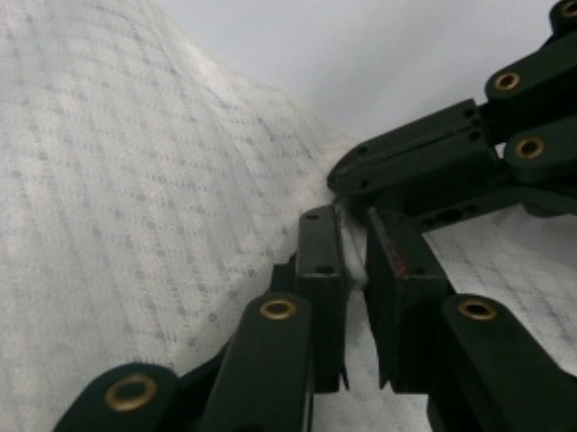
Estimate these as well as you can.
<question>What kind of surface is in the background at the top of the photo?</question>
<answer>A plain, pale surface</answer>
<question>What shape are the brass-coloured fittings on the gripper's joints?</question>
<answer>They are round rings with a hole in the middle.</answer>
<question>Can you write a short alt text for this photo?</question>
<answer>Dark robot grippers pinch and hold a piece of white textured fabric.</answer>
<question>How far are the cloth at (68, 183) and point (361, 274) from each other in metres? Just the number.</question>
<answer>0.080</answer>
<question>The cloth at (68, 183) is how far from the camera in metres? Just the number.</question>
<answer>0.115</answer>
